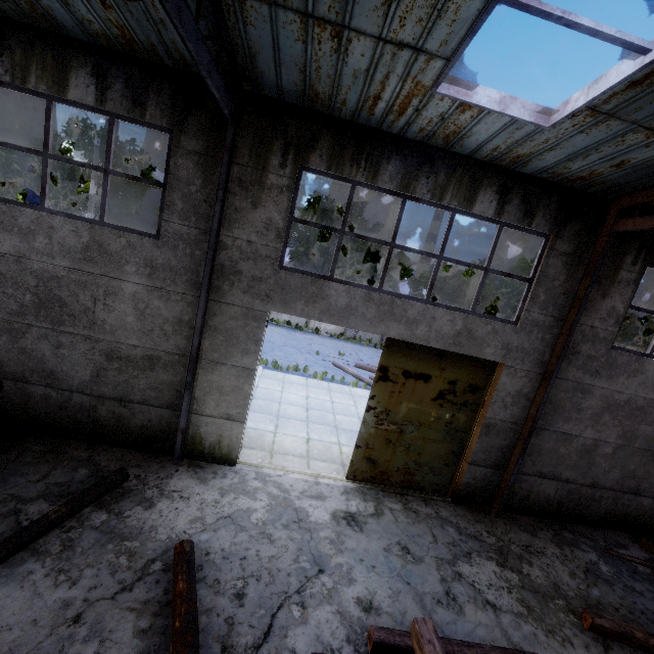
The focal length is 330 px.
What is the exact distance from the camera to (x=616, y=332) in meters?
7.68

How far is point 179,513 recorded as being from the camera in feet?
20.3

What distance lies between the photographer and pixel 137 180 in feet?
20.9

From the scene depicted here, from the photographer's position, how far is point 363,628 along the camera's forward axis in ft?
16.4

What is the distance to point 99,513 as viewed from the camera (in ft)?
19.0

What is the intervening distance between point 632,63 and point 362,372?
14844 millimetres

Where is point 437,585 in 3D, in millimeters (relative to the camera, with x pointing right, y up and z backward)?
(2050, -4771, -6047)

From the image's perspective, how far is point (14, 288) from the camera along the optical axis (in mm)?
6594

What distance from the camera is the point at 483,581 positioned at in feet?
20.9

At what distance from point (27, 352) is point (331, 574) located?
7539 millimetres

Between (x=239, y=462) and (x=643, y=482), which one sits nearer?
(x=239, y=462)

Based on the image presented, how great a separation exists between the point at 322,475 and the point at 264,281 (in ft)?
16.6

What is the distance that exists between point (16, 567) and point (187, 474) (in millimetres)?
2878

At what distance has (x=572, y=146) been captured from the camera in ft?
18.1

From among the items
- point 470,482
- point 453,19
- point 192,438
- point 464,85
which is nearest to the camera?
point 453,19

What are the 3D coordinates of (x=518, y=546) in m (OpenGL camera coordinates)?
(4.41, -5.05, -7.53)

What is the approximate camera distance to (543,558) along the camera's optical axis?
734 centimetres

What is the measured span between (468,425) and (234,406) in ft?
18.9

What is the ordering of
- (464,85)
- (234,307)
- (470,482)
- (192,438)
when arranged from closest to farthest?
(464,85), (234,307), (192,438), (470,482)

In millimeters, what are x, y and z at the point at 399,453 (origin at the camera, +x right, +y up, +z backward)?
(1819, -3187, -8258)

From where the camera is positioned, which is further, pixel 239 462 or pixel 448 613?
pixel 239 462

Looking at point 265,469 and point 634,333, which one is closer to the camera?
point 265,469

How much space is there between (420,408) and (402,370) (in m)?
1.12
